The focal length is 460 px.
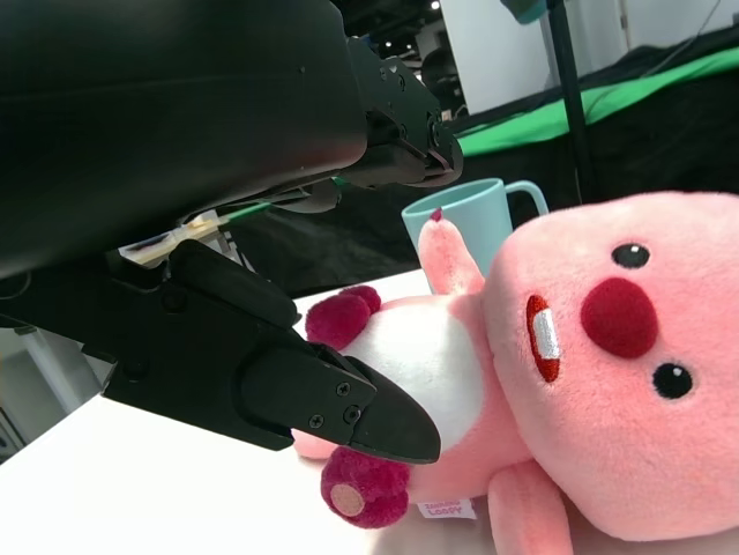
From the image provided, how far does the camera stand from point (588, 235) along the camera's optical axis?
0.522 feet

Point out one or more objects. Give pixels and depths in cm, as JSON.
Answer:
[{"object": "doll", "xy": [601, 382], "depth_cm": 13.6}]

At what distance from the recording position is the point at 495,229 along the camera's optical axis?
0.323 m

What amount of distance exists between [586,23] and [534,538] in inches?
76.39

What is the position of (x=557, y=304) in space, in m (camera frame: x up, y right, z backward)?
(-0.009, 0.059, -0.149)

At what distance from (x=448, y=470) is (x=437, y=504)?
0.078 ft

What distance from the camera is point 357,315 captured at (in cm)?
16.4

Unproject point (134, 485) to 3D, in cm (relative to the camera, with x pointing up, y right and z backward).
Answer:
(-13.6, -15.8, -29.7)

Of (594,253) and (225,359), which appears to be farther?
(594,253)

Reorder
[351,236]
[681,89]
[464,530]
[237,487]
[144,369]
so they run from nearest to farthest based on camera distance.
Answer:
[144,369]
[464,530]
[237,487]
[681,89]
[351,236]

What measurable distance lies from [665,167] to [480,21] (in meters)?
1.853

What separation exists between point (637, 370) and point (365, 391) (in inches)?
3.27

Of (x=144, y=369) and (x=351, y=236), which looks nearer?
(x=144, y=369)

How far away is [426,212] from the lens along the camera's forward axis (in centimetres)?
33.1

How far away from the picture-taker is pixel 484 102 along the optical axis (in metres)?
2.410

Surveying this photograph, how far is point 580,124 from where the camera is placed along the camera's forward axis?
2.389 ft

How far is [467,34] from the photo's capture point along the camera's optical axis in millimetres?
2356

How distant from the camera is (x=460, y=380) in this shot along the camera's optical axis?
0.156 meters
